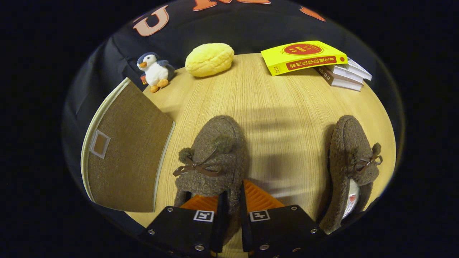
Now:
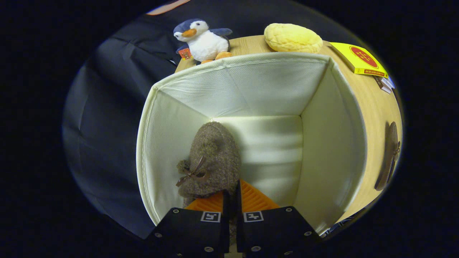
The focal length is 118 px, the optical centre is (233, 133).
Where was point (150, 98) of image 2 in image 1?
[103, 104]
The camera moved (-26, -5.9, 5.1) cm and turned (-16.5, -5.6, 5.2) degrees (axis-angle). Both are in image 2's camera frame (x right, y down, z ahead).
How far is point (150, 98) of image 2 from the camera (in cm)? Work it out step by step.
Match in image 1: (103, 104)
Lens distortion: too large to triangulate
Depth by eye ≈ 10.6 cm
